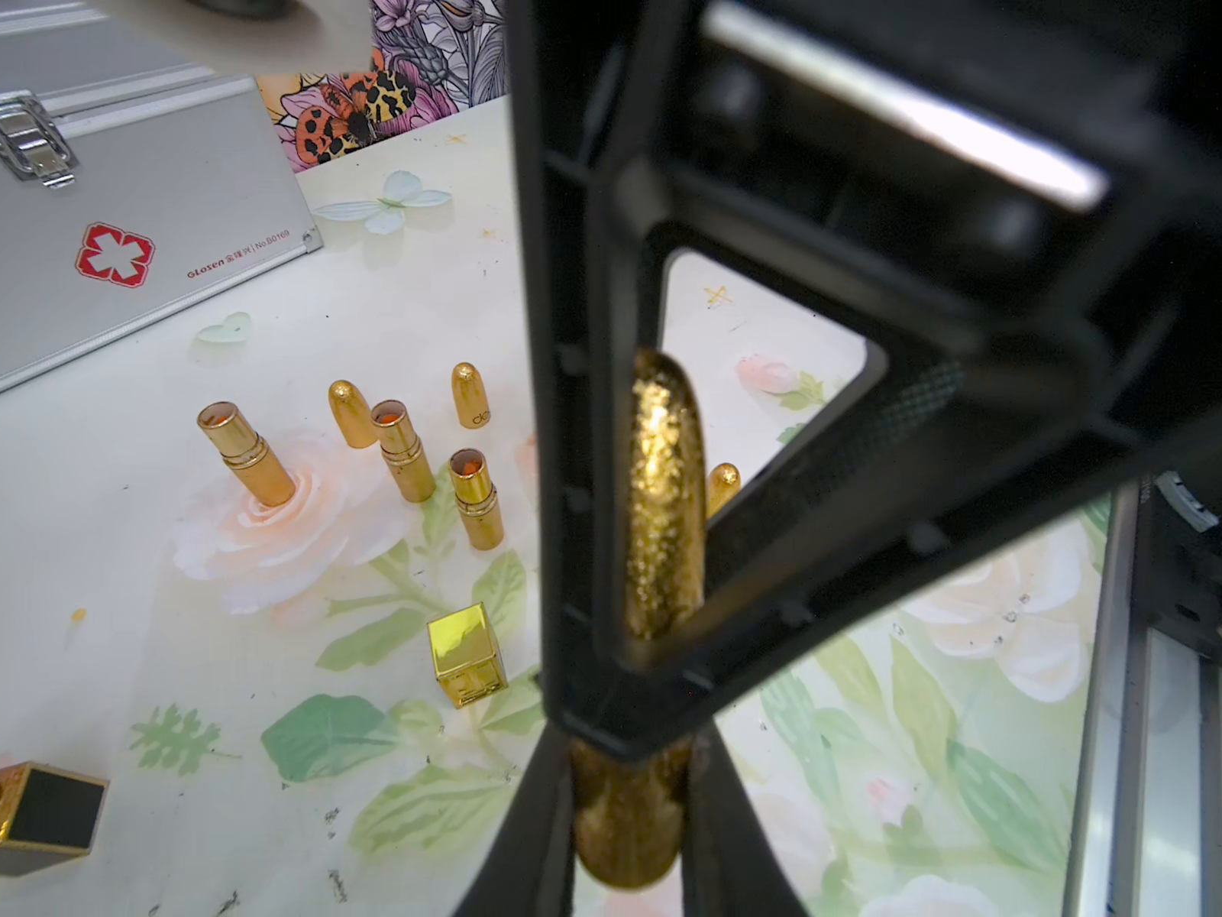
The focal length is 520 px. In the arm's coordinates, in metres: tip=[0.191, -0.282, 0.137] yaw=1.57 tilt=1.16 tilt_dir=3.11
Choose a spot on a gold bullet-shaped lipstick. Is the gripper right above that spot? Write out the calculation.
Gold bullet-shaped lipstick: at (249, 456)
Going straight down, the gripper lands at: (634, 734)
Error right in the picture ≈ -0.187 m
Error up in the picture ≈ 0.140 m
Picture right, in the arm's axes = (cos(yaw), sin(yaw)) = (cos(1.57), sin(1.57)) = (0.001, 1.000)
Picture up, in the arm's axes = (-sin(yaw), cos(yaw)) = (-1.000, 0.001)
Move = error right × picture right + error up × picture up = -0.187 × (0.001, 1.000) + 0.140 × (-1.000, 0.001) = (-0.140, -0.187) m
New position = tip + move = (0.191, -0.282) + (-0.140, -0.187) = (0.051, -0.469) m
Distance to move = √((-0.140)² + (-0.187)²) = 0.234 m
Lined up (within 0.02 m)? 0.234 ≥ 0.02, so no
